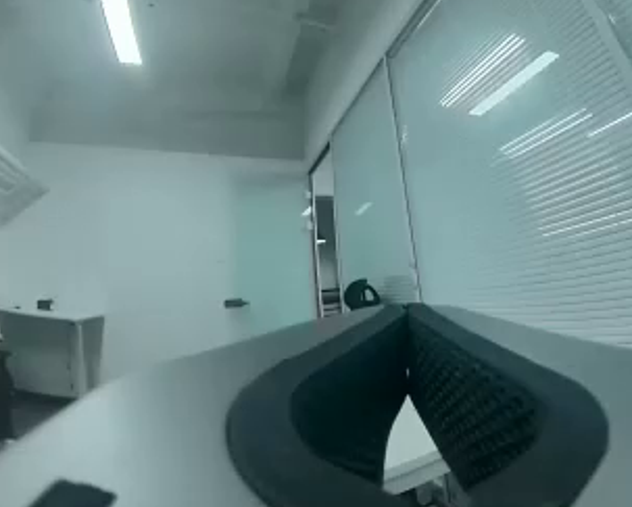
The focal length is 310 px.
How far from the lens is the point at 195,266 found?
10.729 feet

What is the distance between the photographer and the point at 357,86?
1.993 metres

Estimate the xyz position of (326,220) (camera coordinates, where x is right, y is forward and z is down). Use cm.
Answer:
(11.0, 362.3, -37.2)

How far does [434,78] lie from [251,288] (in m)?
2.722

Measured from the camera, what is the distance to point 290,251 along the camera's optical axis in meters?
3.514

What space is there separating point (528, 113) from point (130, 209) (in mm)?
3518

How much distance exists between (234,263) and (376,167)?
2038 millimetres

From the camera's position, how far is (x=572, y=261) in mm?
676

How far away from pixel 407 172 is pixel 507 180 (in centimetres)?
66.2

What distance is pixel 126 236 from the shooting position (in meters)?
3.136

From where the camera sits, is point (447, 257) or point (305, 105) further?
point (305, 105)

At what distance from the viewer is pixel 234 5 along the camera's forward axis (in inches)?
91.64

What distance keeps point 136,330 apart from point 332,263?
2.058 m

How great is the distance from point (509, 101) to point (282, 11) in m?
2.545

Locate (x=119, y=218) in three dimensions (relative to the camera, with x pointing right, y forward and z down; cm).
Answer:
(-198.7, 313.9, -25.9)

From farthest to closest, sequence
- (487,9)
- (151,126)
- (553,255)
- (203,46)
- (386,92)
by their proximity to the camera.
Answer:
(151,126)
(203,46)
(386,92)
(487,9)
(553,255)

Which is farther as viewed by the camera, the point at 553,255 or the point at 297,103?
the point at 297,103

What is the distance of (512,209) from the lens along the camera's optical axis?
867 millimetres

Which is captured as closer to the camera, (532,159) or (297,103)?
(532,159)

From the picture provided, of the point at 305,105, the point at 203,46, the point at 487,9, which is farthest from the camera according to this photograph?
the point at 305,105

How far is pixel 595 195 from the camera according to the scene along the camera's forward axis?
57.8 cm

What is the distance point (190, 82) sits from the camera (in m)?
3.438

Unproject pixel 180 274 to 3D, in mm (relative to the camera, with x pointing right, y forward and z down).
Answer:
(-1329, 3225, 238)
